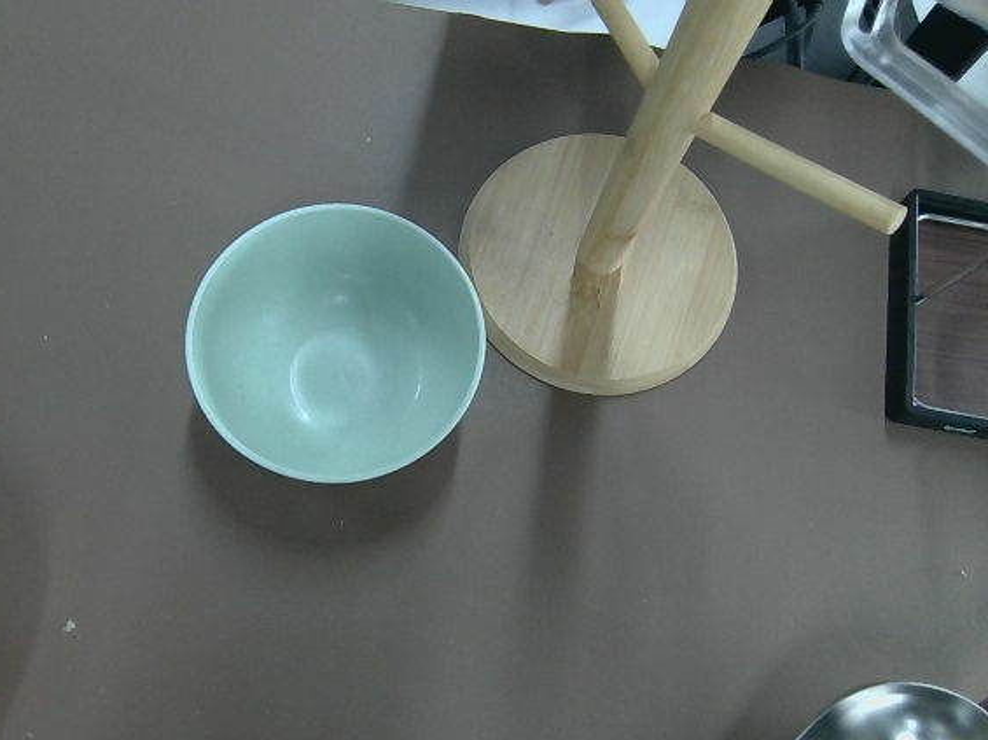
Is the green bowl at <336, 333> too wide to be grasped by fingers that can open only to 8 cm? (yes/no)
yes
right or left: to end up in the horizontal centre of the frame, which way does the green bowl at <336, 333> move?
right
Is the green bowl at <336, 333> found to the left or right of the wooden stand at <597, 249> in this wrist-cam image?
left
